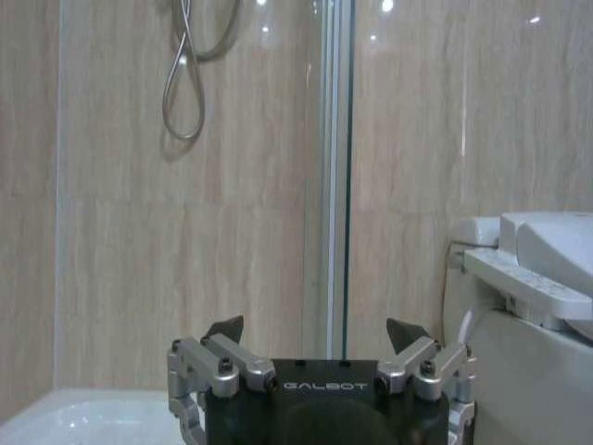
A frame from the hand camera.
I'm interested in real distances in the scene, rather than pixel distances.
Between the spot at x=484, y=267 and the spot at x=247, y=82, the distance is 75.2 centimeters.
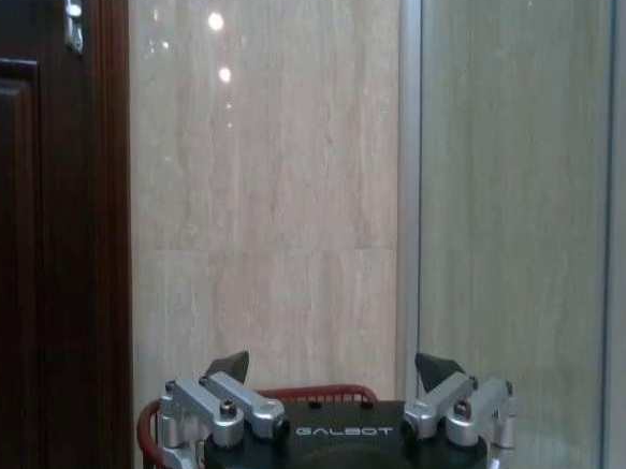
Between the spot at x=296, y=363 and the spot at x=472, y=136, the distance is 41.3 centimeters.
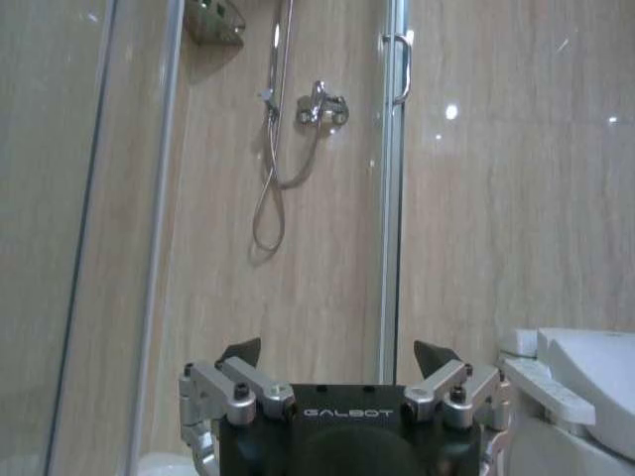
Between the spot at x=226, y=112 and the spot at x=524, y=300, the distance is 123.6 centimeters.
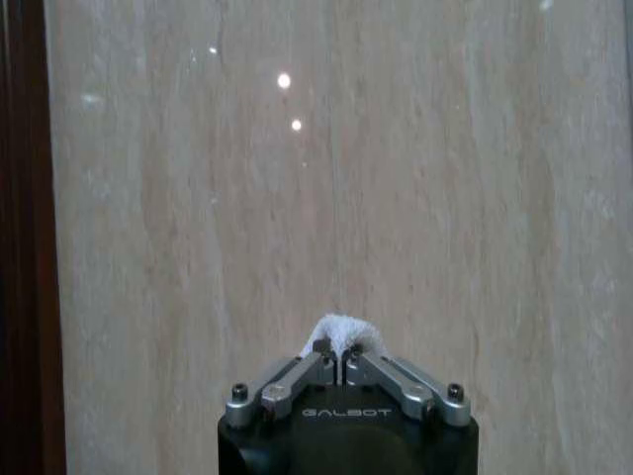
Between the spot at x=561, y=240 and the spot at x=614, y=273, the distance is 4.6 centimeters.
